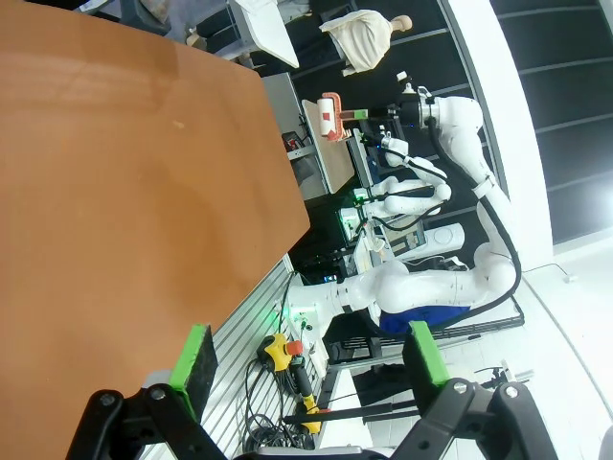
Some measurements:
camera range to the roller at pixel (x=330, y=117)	0.92 m
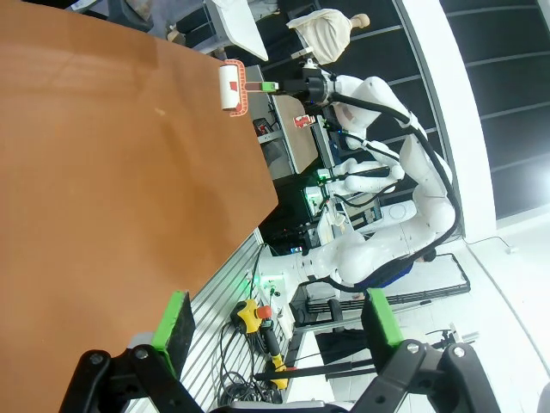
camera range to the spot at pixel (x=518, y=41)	2.35 m
